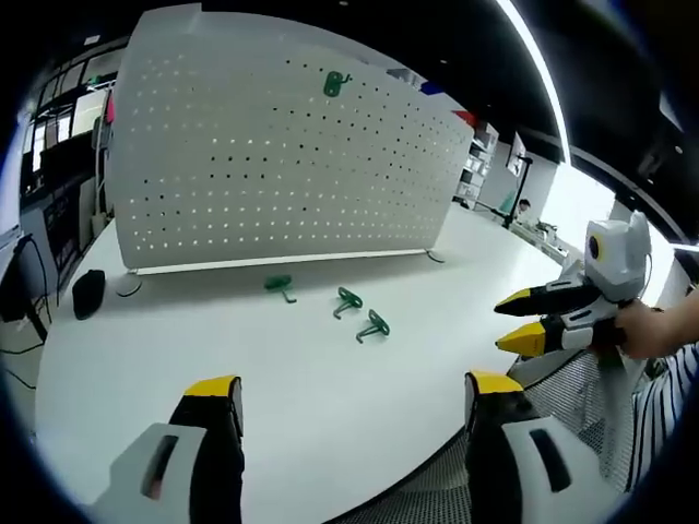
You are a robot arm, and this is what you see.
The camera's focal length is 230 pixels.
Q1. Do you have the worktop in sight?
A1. yep

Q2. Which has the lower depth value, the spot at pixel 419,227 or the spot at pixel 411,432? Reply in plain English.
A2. The nearer one is the spot at pixel 411,432.

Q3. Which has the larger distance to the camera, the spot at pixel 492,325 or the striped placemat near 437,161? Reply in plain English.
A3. The camera can't see the striped placemat from here.

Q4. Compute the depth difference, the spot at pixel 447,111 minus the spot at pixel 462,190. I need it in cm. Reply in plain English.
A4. Around -334.3 cm, I think.

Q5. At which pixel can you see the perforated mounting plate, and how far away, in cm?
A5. 273,164, 29.9 cm

